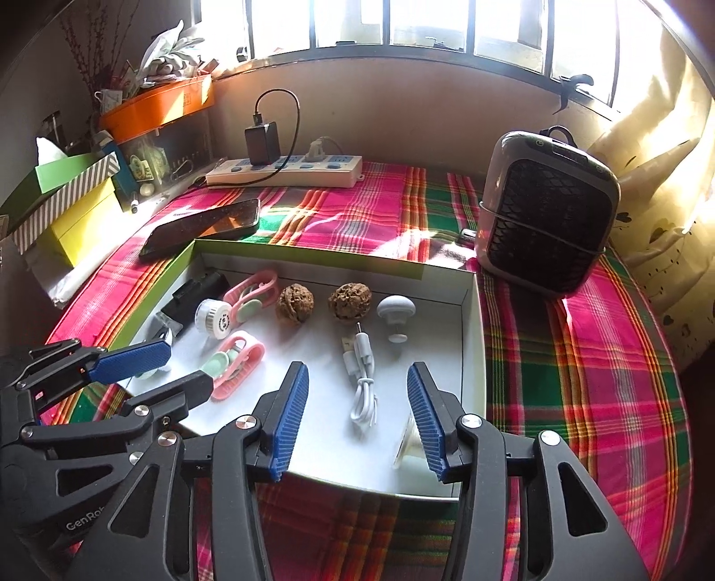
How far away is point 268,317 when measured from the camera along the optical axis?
0.655 feet

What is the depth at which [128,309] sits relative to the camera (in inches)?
8.28

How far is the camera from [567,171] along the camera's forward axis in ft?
0.449

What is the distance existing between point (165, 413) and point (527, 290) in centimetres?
27.6

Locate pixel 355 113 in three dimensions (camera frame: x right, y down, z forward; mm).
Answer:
(-1, -332, 409)

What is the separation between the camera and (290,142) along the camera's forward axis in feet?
1.565

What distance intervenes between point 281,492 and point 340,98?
0.539 m

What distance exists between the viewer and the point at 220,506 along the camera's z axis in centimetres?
4.3

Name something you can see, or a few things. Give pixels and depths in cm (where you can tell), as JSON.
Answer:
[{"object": "white cable", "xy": [362, 385]}, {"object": "plaid cloth", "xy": [581, 358], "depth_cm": 16.7}]

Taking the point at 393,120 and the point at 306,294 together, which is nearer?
the point at 306,294

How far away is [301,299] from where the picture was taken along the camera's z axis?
0.598 feet

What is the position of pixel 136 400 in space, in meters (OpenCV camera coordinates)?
(-0.095, 0.044, 0.086)

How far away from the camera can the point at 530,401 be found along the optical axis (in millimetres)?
150

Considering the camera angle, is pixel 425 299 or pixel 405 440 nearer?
pixel 405 440

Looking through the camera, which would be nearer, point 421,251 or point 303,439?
point 303,439

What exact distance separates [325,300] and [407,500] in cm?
15.0

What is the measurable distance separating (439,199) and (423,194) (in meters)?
0.022

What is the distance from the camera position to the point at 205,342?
7.22 inches
